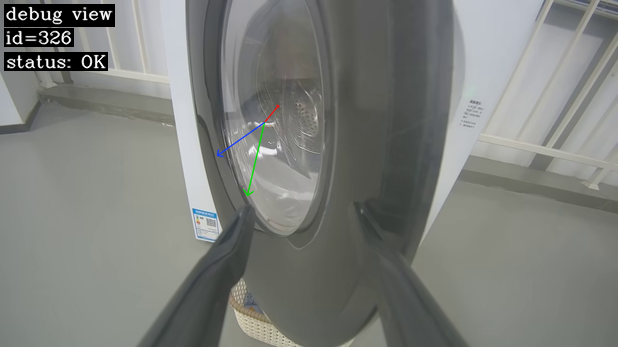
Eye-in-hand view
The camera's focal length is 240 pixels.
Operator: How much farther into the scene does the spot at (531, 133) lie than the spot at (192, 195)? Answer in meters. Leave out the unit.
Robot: 0.588
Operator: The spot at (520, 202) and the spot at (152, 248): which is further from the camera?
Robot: spot at (520, 202)
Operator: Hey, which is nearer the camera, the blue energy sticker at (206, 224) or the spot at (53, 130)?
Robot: blue energy sticker at (206, 224)
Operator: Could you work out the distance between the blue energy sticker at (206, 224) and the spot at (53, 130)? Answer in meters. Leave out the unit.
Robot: 1.089
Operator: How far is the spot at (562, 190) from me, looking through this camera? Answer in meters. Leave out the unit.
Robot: 1.135
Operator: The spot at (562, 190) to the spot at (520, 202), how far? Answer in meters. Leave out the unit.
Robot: 0.280
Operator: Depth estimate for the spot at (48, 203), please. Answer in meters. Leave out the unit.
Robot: 0.685
